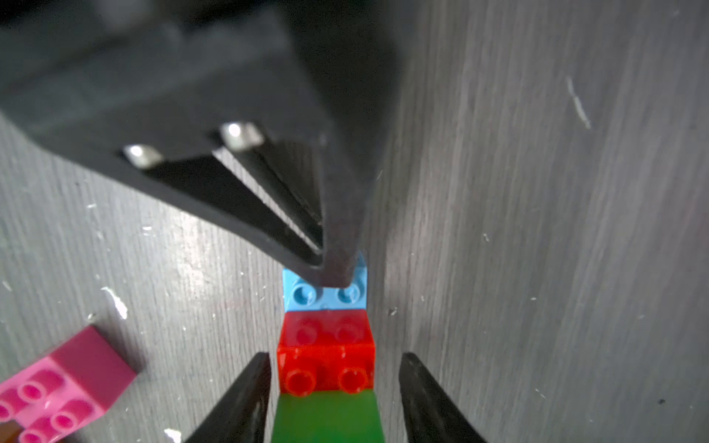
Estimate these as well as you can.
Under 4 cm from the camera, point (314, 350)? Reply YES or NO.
NO

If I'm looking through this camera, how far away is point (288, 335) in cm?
approx. 8.1 cm

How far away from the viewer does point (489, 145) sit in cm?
approx. 10.3 cm

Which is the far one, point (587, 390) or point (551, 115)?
point (587, 390)

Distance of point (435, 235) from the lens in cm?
approx. 11.1 cm

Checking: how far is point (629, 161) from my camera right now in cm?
approx. 10.8 cm

